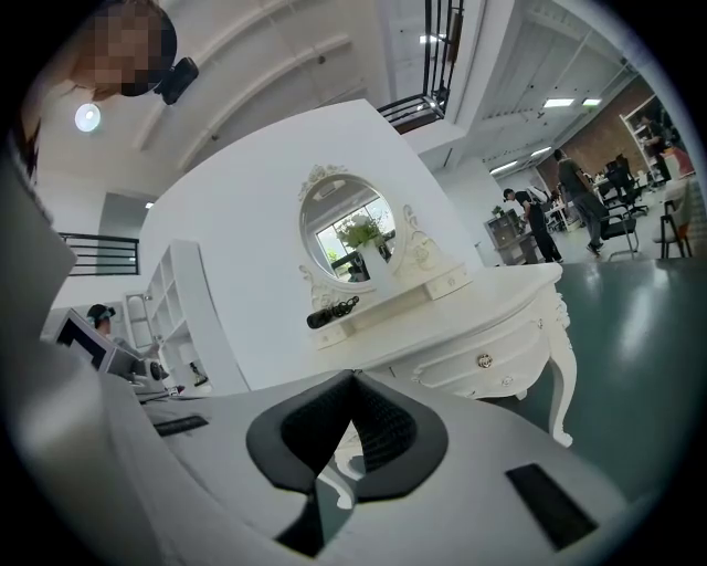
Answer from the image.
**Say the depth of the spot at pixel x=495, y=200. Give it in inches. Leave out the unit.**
115.4

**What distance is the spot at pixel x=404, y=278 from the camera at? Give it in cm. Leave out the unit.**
71.9

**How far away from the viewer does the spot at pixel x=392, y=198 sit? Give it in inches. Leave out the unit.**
28.0

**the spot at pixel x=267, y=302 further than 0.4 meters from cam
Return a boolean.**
True

